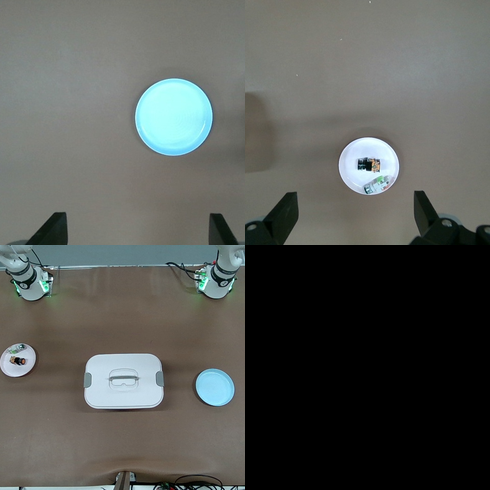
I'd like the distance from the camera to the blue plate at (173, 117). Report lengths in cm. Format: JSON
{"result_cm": 58}
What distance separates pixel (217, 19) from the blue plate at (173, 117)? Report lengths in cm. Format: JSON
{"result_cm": 25}
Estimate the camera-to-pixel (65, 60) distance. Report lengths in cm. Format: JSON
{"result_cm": 61}
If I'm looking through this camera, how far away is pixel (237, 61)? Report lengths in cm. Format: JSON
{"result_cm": 55}
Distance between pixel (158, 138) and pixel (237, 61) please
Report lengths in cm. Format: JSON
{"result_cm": 27}
